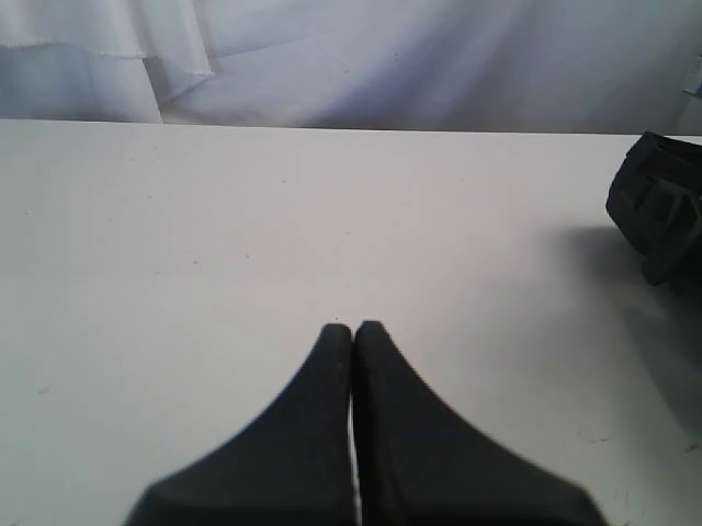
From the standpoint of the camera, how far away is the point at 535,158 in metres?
0.617

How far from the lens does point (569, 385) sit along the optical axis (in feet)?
1.121

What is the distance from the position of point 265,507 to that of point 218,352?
0.329 meters

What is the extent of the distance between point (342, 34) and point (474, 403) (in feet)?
1.949

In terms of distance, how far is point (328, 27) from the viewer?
0.766 metres

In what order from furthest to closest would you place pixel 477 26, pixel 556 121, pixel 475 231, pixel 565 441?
1. pixel 556 121
2. pixel 477 26
3. pixel 475 231
4. pixel 565 441

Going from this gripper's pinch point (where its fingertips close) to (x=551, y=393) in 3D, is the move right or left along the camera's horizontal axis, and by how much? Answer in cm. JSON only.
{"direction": "right", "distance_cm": 12.3}

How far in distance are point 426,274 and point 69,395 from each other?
26.4cm

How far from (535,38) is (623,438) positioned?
0.618m

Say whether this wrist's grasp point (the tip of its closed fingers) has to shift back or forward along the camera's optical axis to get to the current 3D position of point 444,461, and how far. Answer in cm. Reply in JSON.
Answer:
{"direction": "back", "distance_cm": 5.6}

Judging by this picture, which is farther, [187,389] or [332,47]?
[332,47]

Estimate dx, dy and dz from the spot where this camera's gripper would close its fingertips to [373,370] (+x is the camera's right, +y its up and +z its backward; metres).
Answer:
(0.003, 0.009, 0.027)

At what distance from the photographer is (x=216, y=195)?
54.7 cm

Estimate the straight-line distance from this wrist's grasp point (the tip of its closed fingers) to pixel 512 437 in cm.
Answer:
22.6

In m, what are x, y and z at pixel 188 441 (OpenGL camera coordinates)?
(-0.091, -0.115, -0.309)

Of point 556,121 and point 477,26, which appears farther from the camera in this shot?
point 556,121

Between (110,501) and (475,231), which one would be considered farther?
(475,231)

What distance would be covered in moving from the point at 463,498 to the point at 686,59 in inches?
35.07

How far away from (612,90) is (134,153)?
67.1 centimetres

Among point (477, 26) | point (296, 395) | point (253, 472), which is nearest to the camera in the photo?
point (253, 472)

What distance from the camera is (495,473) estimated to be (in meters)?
0.061

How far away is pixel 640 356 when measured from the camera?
36.2 cm

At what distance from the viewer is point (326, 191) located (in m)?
0.556

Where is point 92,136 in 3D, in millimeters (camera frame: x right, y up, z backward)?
(-317, 126, -672)

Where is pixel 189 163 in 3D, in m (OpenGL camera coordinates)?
(-0.180, 0.084, -0.610)

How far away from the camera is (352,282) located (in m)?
0.428

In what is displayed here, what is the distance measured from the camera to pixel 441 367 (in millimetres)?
354
